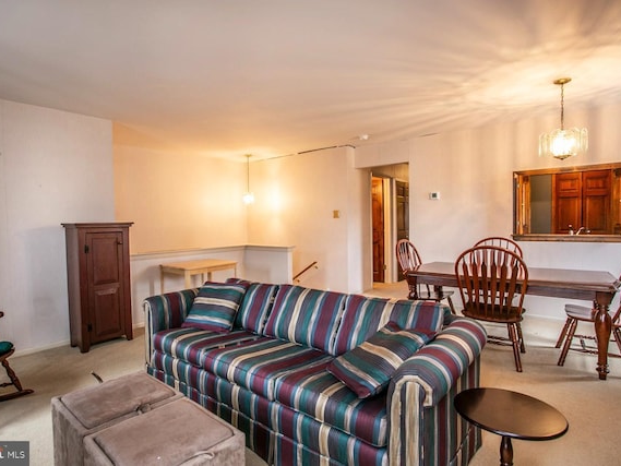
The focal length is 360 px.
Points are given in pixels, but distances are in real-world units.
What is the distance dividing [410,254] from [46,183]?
3.90 metres

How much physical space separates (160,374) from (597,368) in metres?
3.25

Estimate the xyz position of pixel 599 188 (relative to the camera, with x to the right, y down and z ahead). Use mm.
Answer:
(3248, -503, 4163)

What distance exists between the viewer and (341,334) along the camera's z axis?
2.17 m

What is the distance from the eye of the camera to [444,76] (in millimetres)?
3094

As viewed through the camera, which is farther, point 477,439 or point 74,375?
point 74,375

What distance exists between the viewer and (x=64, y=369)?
3.11m

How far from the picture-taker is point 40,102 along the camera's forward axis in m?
3.45

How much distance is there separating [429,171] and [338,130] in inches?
57.3

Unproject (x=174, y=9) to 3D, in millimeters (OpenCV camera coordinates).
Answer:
(-765, -1253, 2026)

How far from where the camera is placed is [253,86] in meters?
3.19

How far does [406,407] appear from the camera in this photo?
1377 millimetres

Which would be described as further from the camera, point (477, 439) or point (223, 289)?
point (223, 289)

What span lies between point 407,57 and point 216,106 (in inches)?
75.9

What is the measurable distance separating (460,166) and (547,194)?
1071 millimetres

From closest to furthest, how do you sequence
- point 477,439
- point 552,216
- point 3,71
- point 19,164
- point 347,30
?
point 477,439, point 347,30, point 3,71, point 19,164, point 552,216

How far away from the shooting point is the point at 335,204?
19.4 ft

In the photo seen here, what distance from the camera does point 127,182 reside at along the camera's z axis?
5.46 metres

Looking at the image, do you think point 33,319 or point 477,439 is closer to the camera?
point 477,439

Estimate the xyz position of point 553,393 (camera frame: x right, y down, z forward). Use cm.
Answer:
(170, 112, 258)

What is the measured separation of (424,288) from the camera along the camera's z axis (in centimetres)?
494

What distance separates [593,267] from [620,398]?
6.97 feet

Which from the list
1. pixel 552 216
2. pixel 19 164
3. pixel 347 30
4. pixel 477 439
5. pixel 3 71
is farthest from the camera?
pixel 552 216
